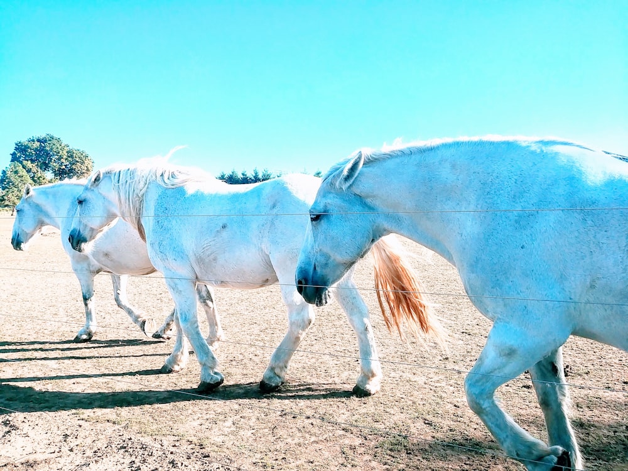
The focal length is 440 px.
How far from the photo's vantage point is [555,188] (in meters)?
2.03

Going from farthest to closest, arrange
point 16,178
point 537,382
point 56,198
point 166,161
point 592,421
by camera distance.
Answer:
1. point 16,178
2. point 56,198
3. point 166,161
4. point 592,421
5. point 537,382

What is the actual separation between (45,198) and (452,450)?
6.84 m

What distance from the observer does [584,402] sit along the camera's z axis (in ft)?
11.4

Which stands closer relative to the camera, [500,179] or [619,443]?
[500,179]

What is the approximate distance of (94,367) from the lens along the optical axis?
16.1 ft

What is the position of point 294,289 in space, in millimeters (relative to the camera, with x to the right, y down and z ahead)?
(-168, 470, 3844)

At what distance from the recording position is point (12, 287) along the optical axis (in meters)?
9.38

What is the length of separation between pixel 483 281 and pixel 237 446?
2.04 m

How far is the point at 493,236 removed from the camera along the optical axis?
210 centimetres

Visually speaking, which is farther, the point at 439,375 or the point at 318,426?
the point at 439,375

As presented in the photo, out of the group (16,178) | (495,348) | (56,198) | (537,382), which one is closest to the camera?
(495,348)

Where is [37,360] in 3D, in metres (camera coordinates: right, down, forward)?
(-3.25, 1.47, 5.15)

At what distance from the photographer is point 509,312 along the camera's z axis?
201cm

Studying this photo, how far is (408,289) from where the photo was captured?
151 inches

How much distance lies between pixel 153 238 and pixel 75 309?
4.09 meters

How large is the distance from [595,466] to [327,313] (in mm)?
4465

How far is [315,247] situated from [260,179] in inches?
268

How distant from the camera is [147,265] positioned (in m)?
5.98

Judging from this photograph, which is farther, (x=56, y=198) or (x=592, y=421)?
(x=56, y=198)

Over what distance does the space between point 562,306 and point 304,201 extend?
2.43 m

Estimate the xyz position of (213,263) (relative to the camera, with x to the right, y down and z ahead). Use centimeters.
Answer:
(-95, 26, 416)

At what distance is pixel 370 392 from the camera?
382 centimetres
